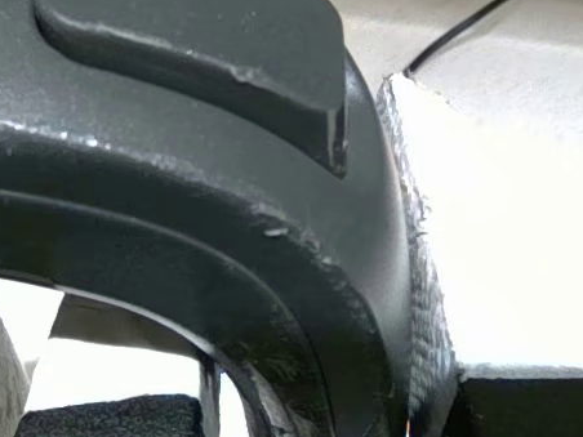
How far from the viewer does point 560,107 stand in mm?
640

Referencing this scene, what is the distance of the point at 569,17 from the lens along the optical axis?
65.8 cm

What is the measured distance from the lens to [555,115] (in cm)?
63.4

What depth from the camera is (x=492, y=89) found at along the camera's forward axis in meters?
0.647
